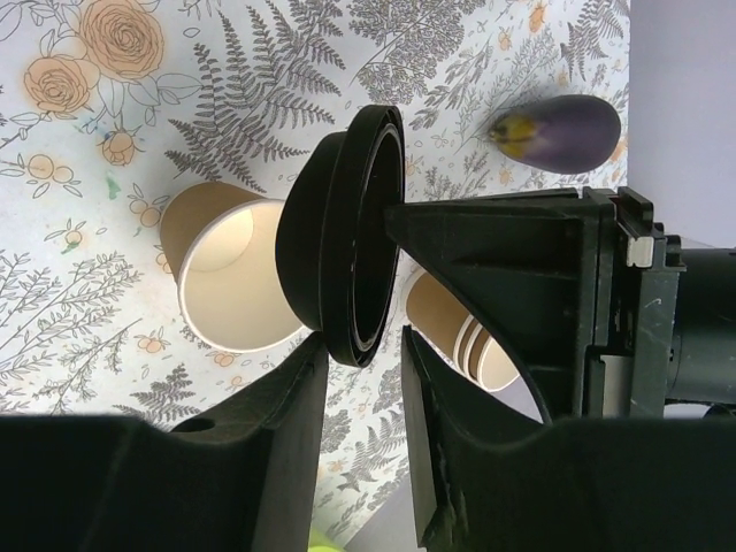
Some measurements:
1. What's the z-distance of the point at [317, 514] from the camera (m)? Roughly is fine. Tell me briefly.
The point at [317, 514] lies at roughly 0.53 meters from the camera.
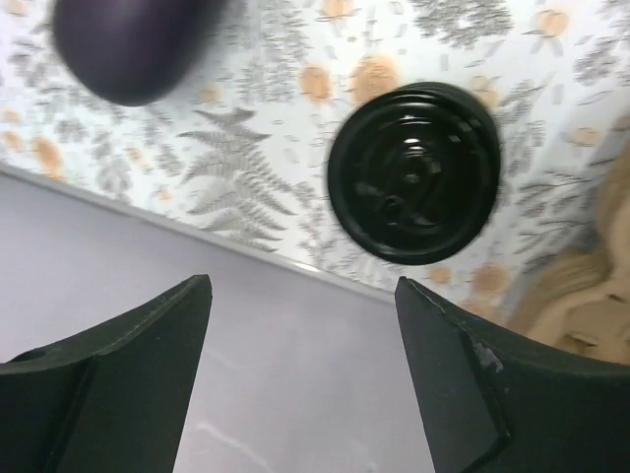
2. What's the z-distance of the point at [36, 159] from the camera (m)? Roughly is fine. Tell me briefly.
The point at [36, 159] lies at roughly 0.37 meters from the camera.
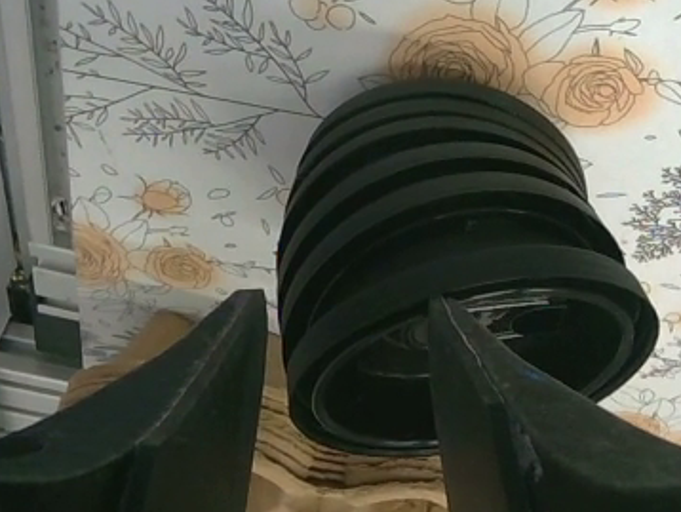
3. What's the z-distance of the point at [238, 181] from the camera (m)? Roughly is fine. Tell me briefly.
The point at [238, 181] lies at roughly 0.26 meters from the camera.
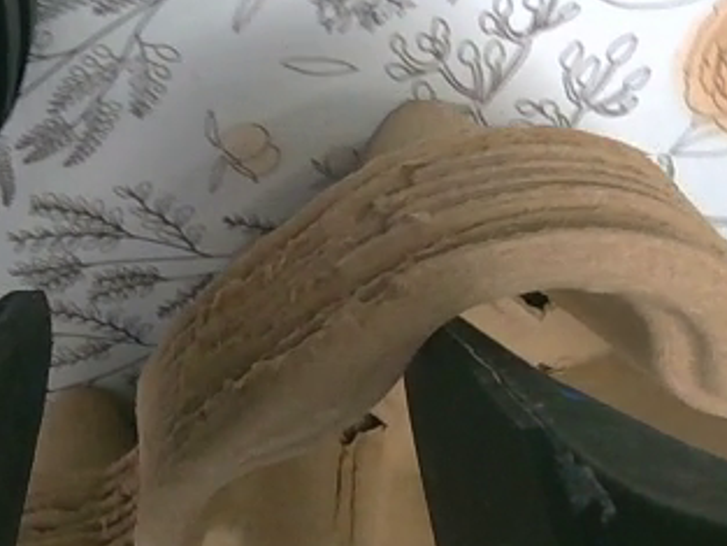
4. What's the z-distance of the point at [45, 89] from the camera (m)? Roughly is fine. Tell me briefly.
The point at [45, 89] lies at roughly 0.16 meters from the camera.
